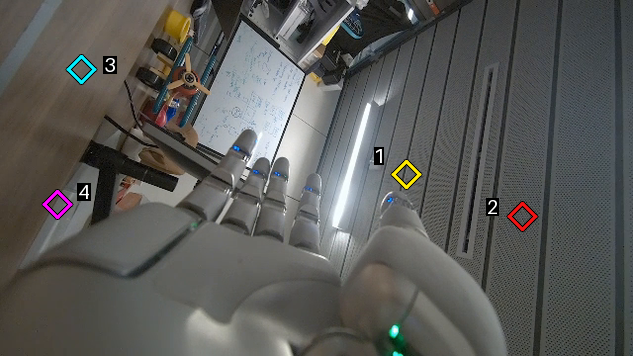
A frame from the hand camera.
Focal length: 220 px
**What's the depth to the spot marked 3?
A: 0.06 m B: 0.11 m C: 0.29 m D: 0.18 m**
C

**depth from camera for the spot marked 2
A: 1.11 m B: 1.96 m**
A

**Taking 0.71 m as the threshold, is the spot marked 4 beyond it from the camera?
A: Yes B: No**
B

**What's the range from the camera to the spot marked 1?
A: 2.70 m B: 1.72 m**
B

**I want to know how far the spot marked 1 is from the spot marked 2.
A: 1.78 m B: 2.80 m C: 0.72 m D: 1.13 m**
C

